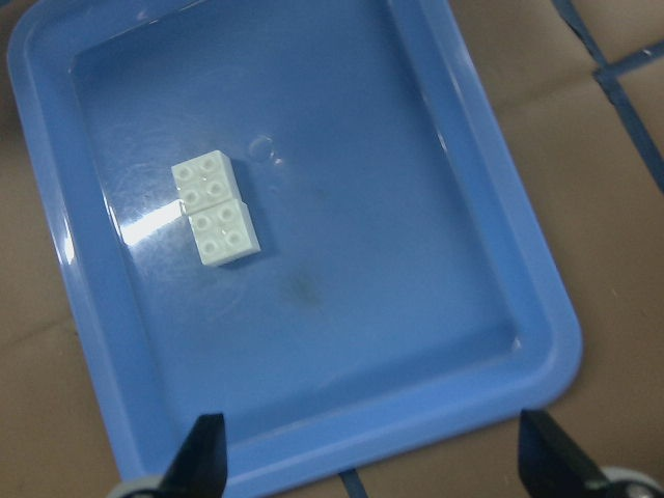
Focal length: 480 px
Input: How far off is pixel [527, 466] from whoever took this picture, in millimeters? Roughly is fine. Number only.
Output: 140
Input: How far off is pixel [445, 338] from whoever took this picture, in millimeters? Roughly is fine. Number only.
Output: 285
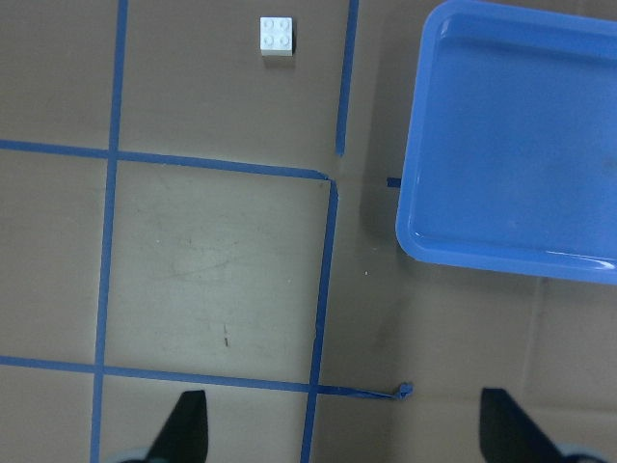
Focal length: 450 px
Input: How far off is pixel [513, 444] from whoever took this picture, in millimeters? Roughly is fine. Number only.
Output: 121
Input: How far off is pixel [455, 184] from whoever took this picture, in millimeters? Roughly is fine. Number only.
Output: 488
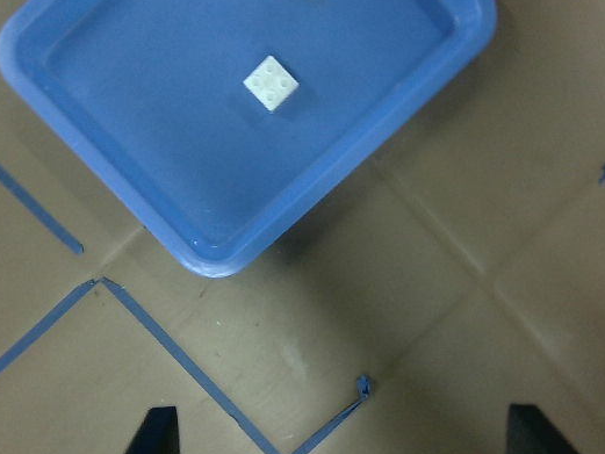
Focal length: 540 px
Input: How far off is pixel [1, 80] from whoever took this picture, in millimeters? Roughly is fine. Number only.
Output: 451
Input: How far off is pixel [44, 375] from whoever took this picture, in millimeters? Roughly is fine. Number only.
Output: 477
